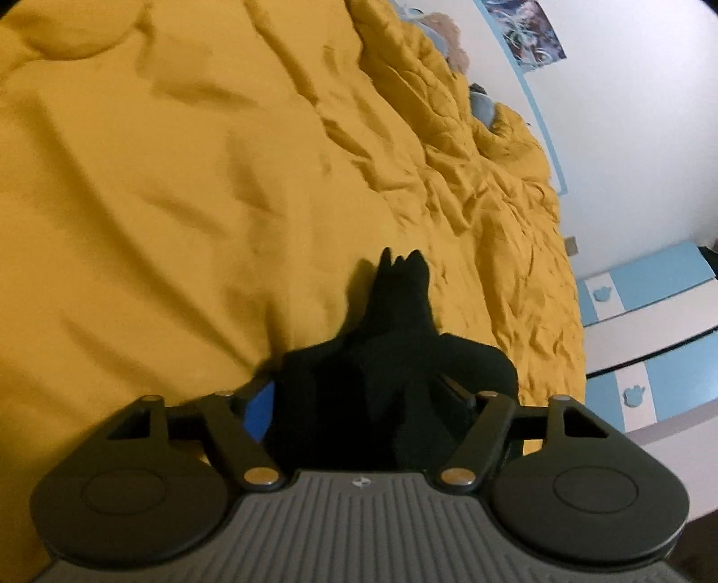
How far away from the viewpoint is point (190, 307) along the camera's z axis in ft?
0.341

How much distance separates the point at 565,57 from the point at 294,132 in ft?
5.877

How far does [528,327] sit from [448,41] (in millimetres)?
1231

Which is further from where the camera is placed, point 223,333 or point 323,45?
point 323,45

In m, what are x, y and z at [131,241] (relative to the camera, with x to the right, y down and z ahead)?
(-0.075, -0.019, 0.090)

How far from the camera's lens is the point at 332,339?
0.527 feet

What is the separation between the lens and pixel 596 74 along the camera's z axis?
1102 mm

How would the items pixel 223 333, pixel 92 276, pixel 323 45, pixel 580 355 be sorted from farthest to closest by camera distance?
1. pixel 580 355
2. pixel 323 45
3. pixel 223 333
4. pixel 92 276

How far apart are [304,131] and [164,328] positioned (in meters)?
0.158

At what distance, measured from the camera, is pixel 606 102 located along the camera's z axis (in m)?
1.194

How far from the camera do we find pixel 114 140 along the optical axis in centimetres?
8.9

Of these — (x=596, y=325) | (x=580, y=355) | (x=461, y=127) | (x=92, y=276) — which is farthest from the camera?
(x=596, y=325)

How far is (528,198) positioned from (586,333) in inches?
60.82

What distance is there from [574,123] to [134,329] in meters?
2.007

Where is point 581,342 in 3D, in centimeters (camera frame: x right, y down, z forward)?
(62.2, 12.4, 78.3)

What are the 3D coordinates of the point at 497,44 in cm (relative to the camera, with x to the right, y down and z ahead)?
(65.1, -121.2, 113.8)

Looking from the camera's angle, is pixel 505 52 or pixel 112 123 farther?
pixel 505 52

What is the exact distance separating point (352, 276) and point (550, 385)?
2.187 ft

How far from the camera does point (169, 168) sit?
110mm

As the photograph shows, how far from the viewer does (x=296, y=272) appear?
0.513 feet

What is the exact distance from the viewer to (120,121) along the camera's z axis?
0.092 meters

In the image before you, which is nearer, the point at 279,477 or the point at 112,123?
the point at 279,477

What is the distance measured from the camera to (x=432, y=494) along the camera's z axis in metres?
0.054
